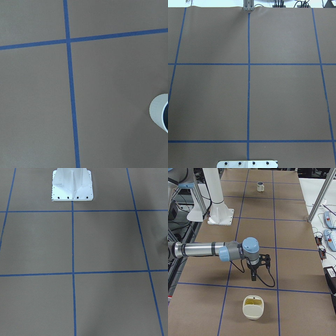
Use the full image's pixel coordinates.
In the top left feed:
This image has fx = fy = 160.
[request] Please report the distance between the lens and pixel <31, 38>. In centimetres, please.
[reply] roughly 41.7 centimetres
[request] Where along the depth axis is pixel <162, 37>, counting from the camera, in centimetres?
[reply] roughly 37.1 centimetres
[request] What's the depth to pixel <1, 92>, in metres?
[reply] roughly 0.422 metres
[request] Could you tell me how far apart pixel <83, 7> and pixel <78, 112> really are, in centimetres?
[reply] roughly 25.7 centimetres
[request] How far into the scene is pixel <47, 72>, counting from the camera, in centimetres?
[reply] roughly 40.8 centimetres
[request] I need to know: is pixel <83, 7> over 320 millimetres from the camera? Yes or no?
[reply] yes
